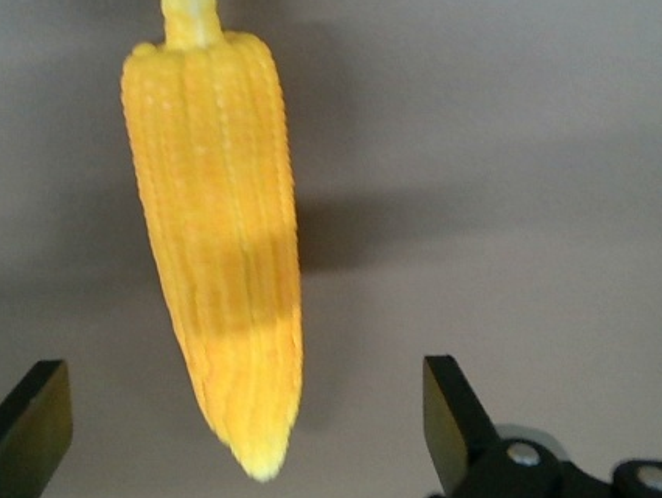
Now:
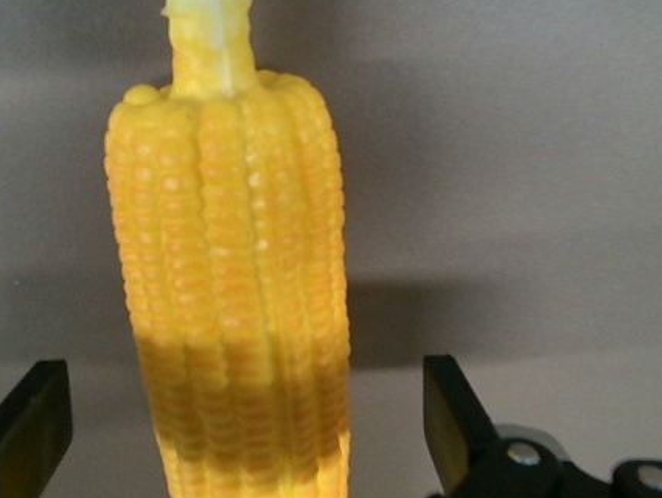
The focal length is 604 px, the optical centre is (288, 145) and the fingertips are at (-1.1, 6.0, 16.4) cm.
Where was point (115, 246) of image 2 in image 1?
[131, 154]
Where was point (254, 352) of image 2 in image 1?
[227, 219]
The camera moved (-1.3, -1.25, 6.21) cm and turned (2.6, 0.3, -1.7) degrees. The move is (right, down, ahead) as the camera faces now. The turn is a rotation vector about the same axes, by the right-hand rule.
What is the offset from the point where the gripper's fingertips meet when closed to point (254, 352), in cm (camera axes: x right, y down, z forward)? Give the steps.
Same point in image 1: (227, 219)
Lens distortion: small
Without the rotation = (227, 219) rotated by (-2.6, -0.3, 1.7) degrees = (221, 245)
Parallax in y = 245 - 352 = -107 px
Pixels from centre = 245 - 145 = 100 px
Depth = (focal length * move down - pixels from centre * move ahead) / parallax = (604 * (-1.25) - 100 * 6.21) / (-107) = (-755 - 621) / (-107) = -1376 / (-107) = 12.9 cm
Right of the camera = (x - centre x) * depth / focal length = (254 - 288) * 12.9 / 604 = -0.7 cm
Down from the camera = (y - centre y) * depth / focal length = (352 - 145) * 12.9 / 604 = 4.4 cm
Offset = (right, down, depth) - fingertips = (-0.7, 4.4, 12.9) - (-1.1, 6.0, 16.4) = (0.4, -1.6, -3.5) cm
Would the fingertips close on that exact spot? no
